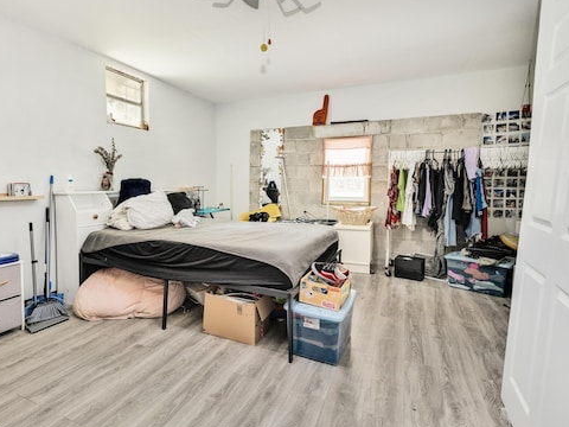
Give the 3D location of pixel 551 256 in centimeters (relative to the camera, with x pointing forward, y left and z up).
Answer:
(148, -115, -18)

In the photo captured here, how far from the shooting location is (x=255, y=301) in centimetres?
241

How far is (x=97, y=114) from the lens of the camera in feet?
10.7

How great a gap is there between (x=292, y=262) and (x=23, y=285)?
93.4 inches

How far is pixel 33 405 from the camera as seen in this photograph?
5.24 feet

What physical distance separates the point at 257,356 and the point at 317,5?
9.24ft

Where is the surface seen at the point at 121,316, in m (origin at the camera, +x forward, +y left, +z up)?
(2.69, 1.53, -0.95)

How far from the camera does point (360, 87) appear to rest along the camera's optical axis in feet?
15.6

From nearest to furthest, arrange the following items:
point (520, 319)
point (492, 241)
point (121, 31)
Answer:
point (520, 319) → point (121, 31) → point (492, 241)

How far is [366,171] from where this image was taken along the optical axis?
479cm

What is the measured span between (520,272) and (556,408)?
27.9 inches

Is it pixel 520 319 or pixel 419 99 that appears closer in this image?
pixel 520 319

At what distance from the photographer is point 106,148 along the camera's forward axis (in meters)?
3.41

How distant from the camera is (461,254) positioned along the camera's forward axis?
4.16 metres

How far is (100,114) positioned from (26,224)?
1.47 meters

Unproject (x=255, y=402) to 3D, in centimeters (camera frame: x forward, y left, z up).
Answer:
(179, 18, -109)

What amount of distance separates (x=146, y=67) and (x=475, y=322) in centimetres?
461

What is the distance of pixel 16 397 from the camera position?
1.63 metres

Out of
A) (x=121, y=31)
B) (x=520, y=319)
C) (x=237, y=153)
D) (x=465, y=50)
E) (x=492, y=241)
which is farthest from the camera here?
(x=237, y=153)

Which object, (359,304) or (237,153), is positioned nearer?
(359,304)

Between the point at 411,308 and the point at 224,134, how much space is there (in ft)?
13.5

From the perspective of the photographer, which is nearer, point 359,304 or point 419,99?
point 359,304

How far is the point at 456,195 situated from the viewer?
424 cm
